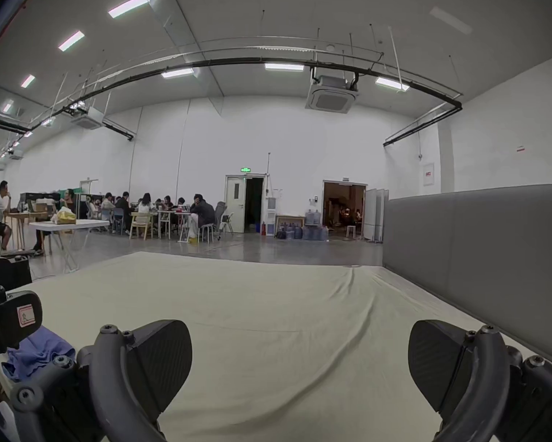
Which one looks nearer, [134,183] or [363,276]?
[363,276]

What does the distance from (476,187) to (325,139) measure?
5219 mm

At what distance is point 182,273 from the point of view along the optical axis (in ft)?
3.657

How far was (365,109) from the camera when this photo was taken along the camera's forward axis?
6.630 metres

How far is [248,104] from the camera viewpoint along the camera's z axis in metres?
6.853

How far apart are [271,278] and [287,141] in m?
6.595

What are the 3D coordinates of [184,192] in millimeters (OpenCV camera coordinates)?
(-3354, -1019, 7128)

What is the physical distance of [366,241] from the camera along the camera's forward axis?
20.936ft

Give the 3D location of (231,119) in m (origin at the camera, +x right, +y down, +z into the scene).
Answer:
(-1.713, -3.690, 6.922)

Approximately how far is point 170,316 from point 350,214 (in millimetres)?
7506

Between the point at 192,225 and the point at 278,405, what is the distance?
197.82 inches

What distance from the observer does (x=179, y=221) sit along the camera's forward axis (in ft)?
17.892

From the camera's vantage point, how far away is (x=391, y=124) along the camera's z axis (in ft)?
21.582

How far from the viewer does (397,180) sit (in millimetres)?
6646

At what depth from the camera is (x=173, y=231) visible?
5548mm

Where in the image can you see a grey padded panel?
(509, 266)

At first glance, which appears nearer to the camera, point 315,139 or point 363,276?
point 363,276

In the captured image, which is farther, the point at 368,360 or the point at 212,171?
the point at 212,171
